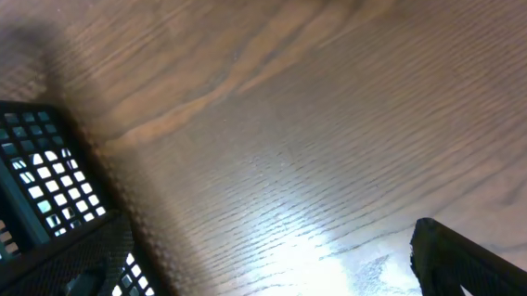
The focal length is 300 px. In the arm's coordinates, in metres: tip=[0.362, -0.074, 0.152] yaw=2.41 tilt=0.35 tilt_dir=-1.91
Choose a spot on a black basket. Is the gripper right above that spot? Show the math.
Black basket: pixel (42, 194)
Where the gripper would land: (297, 150)
Offset right in the picture ≈ -0.181 m
Offset up in the picture ≈ -0.026 m
Picture right, in the arm's axes = (cos(yaw), sin(yaw)) = (cos(2.41), sin(2.41)) = (-0.744, 0.668)
Picture up, in the arm's axes = (-sin(yaw), cos(yaw)) = (-0.668, -0.744)
Move = offset right × picture right + offset up × picture up = -0.181 × (-0.744, 0.668) + (-0.026) × (-0.668, -0.744) = (0.152, -0.102) m
Goal = tip + move = (0.362, -0.074) + (0.152, -0.102) = (0.514, -0.176) m
Distance to move = √(0.152² + (-0.102)²) = 0.183 m
Lined up (within 0.02 m)? 0.183 ≥ 0.02, so no
